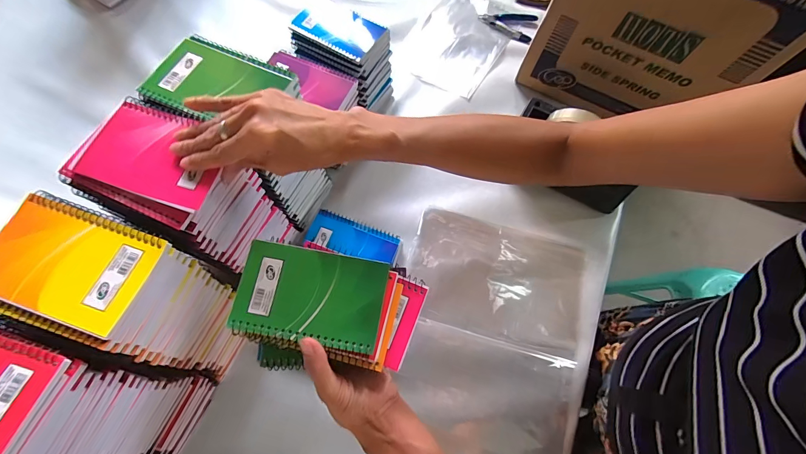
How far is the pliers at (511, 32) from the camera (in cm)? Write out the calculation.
Opposite edges: (479, 16), (537, 19)
Actual span across the view: about 12.0 cm
Span in the image = sqrt((537 - 479)^2 + (19 - 16)^2) = 58 px
Focal length: about 340 px
Depth = focal length * actual span / span in the image = 340 * 12.0 / 58 = 70.3 cm
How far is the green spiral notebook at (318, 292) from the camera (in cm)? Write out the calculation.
Opposite edges: (237, 286), (382, 311)
Actual span across the view: about 13.2 cm
Span in the image = sqrt((382 - 237)^2 + (311 - 286)^2) = 147 px
Depth = focal length * actual span / span in the image = 340 * 13.2 / 147 = 30.5 cm
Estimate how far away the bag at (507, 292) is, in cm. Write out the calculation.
Opposite edges: (408, 261), (580, 307)
Actual span across the view: about 26.9 cm
Span in the image = sqrt((580 - 408)^2 + (307 - 261)^2) = 178 px
Depth = focal length * actual span / span in the image = 340 * 26.9 / 178 = 51.4 cm
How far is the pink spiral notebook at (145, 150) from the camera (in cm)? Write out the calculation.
Opposite edges: (93, 134), (217, 178)
Actual span across the view: about 11.8 cm
Span in the image = sqrt((217 - 93)^2 + (178 - 134)^2) = 132 px
Depth = focal length * actual span / span in the image = 340 * 11.8 / 132 = 30.4 cm
